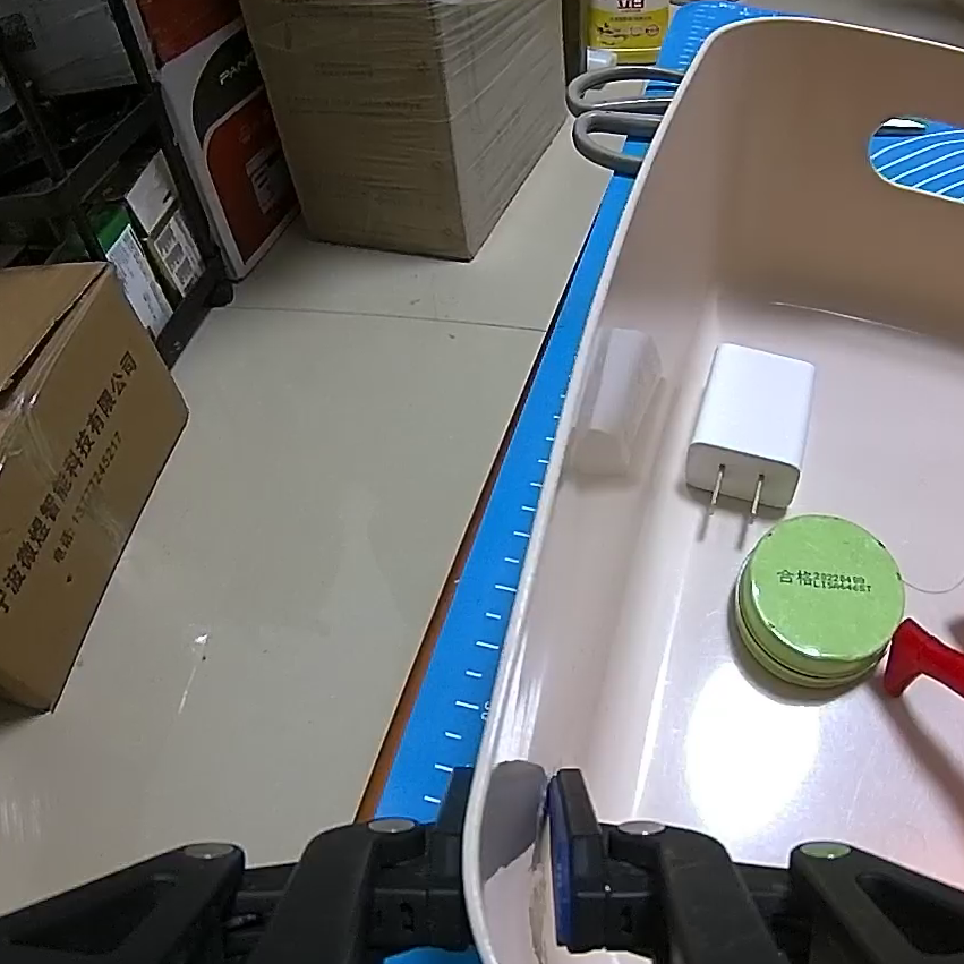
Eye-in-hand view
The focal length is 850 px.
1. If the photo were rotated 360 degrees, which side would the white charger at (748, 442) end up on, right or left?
Right
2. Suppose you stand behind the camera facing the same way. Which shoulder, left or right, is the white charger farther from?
Left
